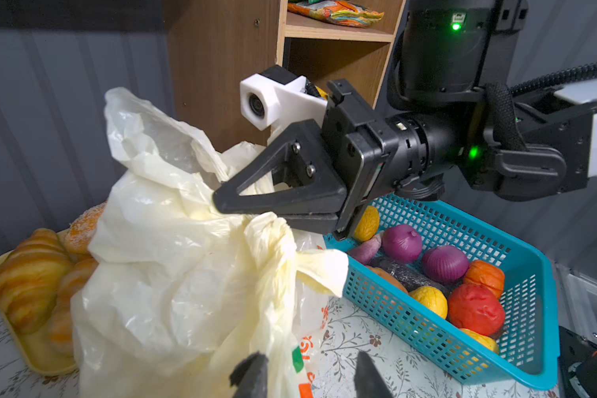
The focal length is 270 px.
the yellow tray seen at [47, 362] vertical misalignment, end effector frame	down 18.1 cm
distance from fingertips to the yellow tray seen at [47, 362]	36.9 cm
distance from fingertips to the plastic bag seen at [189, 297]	7.7 cm
